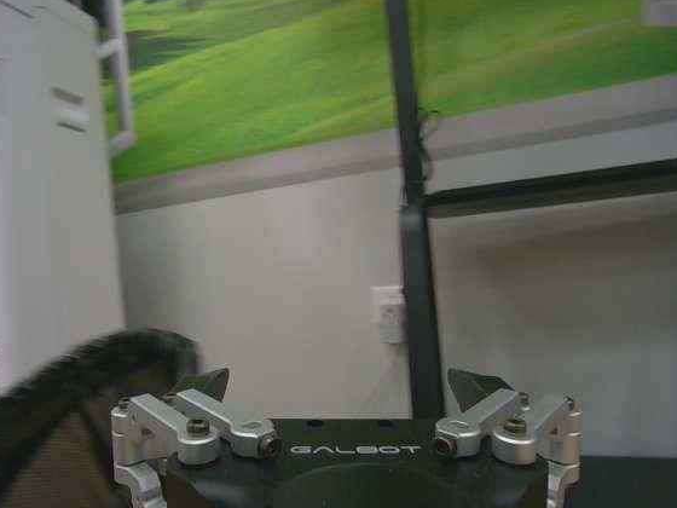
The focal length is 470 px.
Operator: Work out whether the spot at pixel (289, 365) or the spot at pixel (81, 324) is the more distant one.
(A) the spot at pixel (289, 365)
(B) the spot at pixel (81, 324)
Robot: (A)
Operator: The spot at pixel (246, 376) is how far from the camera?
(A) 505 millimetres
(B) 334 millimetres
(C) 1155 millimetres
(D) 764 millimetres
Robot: (C)
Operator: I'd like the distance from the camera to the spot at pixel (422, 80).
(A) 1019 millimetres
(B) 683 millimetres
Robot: (A)
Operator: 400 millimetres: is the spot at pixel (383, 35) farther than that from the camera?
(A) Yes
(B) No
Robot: (A)
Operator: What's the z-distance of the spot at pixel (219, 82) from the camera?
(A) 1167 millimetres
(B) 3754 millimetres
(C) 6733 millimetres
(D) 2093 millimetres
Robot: (A)
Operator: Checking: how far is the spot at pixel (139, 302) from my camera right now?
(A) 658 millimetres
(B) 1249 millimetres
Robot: (B)
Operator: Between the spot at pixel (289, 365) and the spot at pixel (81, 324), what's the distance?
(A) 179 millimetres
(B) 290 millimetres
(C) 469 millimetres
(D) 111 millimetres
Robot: (C)
